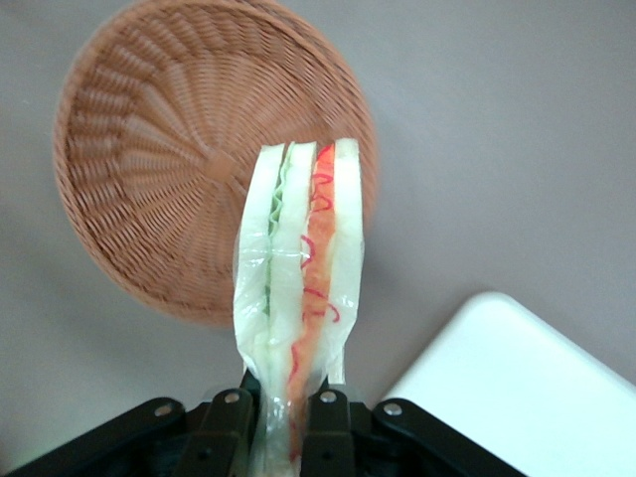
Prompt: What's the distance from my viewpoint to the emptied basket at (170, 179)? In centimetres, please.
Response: 38.5 cm

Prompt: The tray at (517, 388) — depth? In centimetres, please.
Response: 41.2 cm

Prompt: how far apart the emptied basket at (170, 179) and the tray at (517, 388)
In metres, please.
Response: 0.424 m

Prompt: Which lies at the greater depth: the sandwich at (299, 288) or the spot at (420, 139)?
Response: the spot at (420, 139)

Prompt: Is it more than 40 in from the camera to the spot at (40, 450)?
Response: nope

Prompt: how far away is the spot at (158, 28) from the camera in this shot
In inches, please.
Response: 13.0 in

